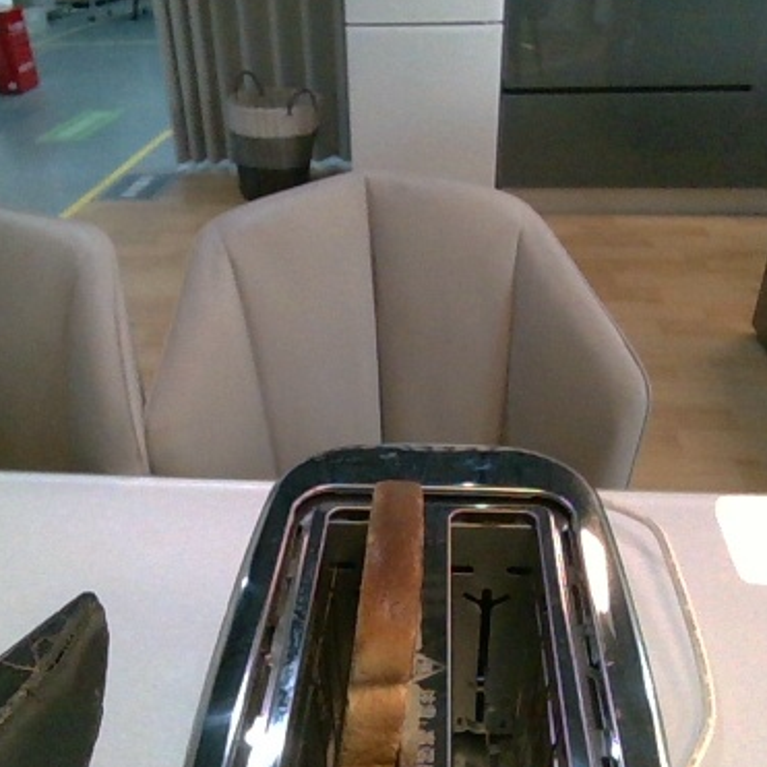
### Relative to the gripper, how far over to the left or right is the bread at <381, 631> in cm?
0.7 cm left

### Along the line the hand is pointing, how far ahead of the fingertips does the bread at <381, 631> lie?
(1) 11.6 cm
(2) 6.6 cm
(1) 11.6 cm

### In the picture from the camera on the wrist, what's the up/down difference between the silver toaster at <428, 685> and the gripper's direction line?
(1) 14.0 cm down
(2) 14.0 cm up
(1) 14.0 cm down

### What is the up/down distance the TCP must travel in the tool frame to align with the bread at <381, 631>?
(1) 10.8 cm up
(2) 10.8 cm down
(2) 10.8 cm down

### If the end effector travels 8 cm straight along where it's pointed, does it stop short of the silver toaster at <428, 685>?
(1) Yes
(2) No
(1) Yes

